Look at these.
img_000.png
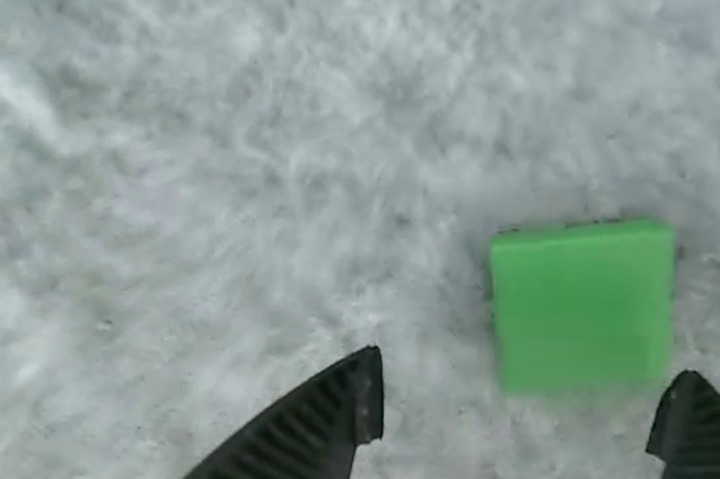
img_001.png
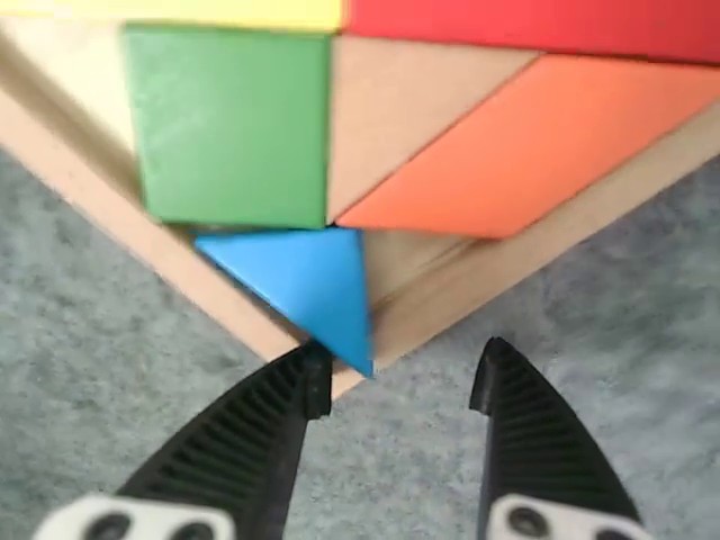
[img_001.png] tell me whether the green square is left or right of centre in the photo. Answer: left
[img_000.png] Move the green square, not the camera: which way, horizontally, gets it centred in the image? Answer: left
